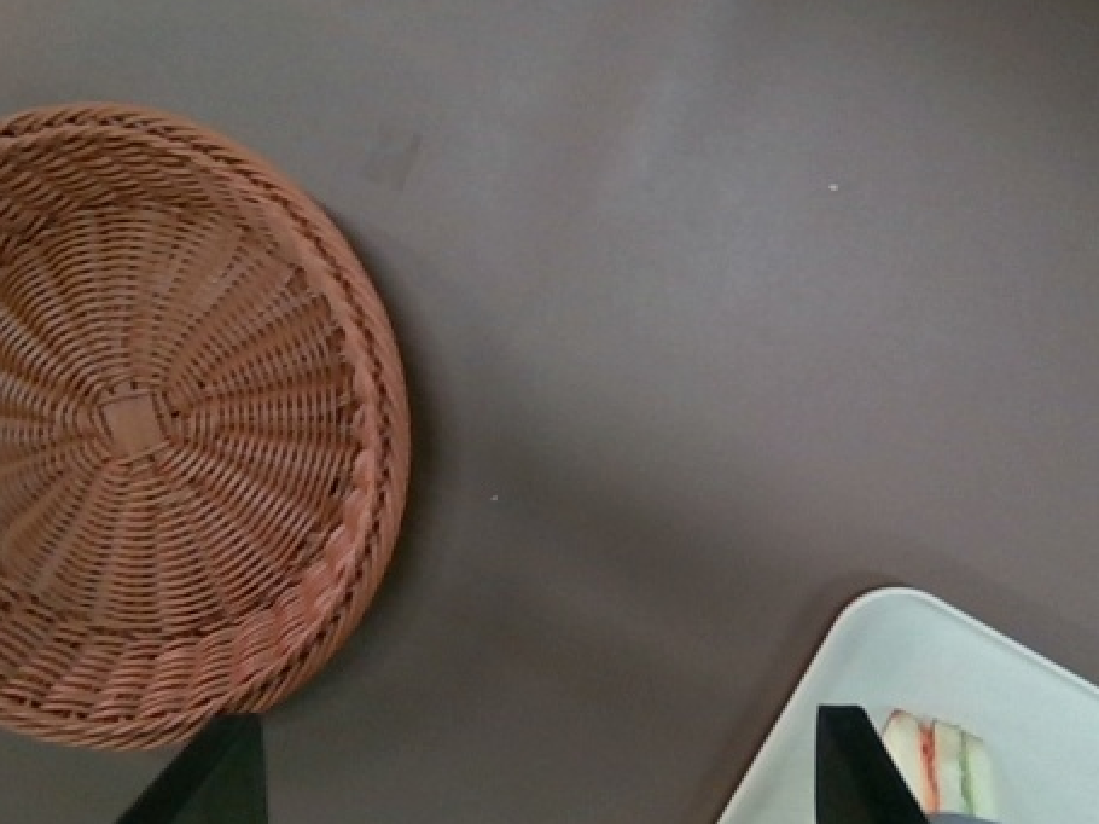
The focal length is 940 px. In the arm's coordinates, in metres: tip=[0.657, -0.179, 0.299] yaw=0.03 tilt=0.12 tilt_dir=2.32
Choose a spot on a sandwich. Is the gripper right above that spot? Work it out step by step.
Sandwich: pixel (940, 759)
Going straight down, the gripper lands at: (626, 441)
Offset right in the picture: about 0.151 m
Offset up in the picture: about -0.153 m
Picture right, in the arm's axes = (cos(yaw), sin(yaw)) = (cos(0.03), sin(0.03)) = (1.000, 0.030)
Picture up, in the arm's axes = (-sin(yaw), cos(yaw)) = (-0.030, 1.000)
Move = offset right * picture right + offset up * picture up = 0.151 * (1.000, 0.030) + (-0.153) * (-0.030, 1.000) = (0.156, -0.148) m
Target = tip + move = (0.657, -0.179) + (0.156, -0.148) = (0.813, -0.327) m
Length of the move = sqrt(0.156^2 + (-0.148)^2) = 0.215 m
Lined up (within 0.02 m)? 0.215 >= 0.02, so no
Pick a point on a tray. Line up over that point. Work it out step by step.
Tray: pixel (1080, 803)
Going straight down, the gripper lands at: (626, 441)
Offset right in the picture: about 0.220 m
Offset up in the picture: about -0.175 m
Picture right, in the arm's axes = (cos(yaw), sin(yaw)) = (cos(0.03), sin(0.03)) = (1.000, 0.030)
Picture up, in the arm's axes = (-sin(yaw), cos(yaw)) = (-0.030, 1.000)
Move = offset right * picture right + offset up * picture up = 0.220 * (1.000, 0.030) + (-0.175) * (-0.030, 1.000) = (0.225, -0.168) m
Target = tip + move = (0.657, -0.179) + (0.225, -0.168) = (0.882, -0.347) m
Length of the move = sqrt(0.225^2 + (-0.168)^2) = 0.281 m
Lined up before the move (within 0.02 m)? 0.281 >= 0.02, so no
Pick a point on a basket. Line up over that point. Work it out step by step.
Basket: pixel (102, 419)
Going straight down, the gripper lands at: (626, 441)
Offset right in the picture: about -0.261 m
Offset up in the picture: about 0.012 m
Picture right, in the arm's axes = (cos(yaw), sin(yaw)) = (cos(0.03), sin(0.03)) = (1.000, 0.030)
Picture up, in the arm's axes = (-sin(yaw), cos(yaw)) = (-0.030, 1.000)
Move = offset right * picture right + offset up * picture up = -0.261 * (1.000, 0.030) + 0.012 * (-0.030, 1.000) = (-0.261, 0.004) m
Target = tip + move = (0.657, -0.179) + (-0.261, 0.004) = (0.396, -0.175) m
Length of the move = sqrt((-0.261)^2 + 0.004^2) = 0.261 m
Lined up before the move (within 0.02 m)? 0.261 >= 0.02, so no
